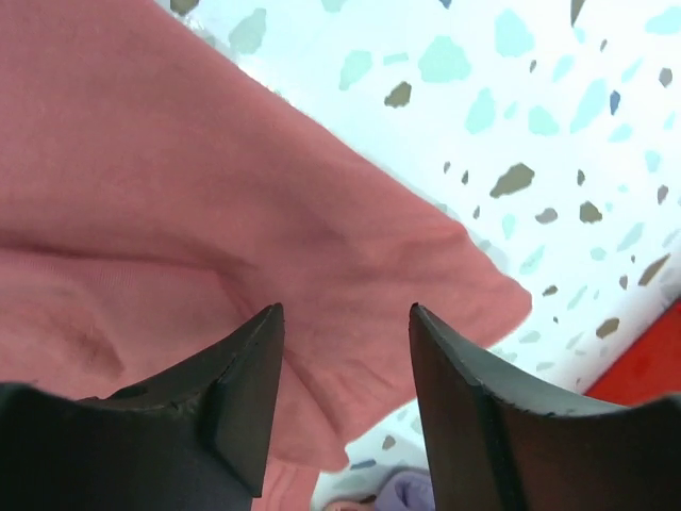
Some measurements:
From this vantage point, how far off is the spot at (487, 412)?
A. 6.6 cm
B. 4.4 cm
A
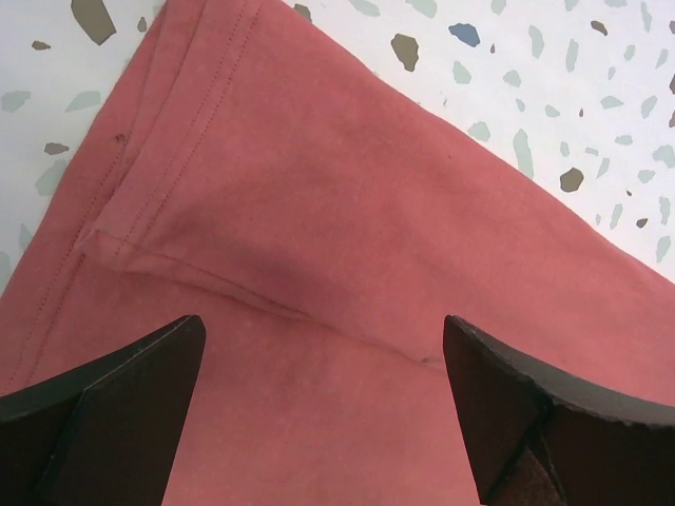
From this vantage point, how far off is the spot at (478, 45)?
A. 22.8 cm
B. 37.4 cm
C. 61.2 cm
A
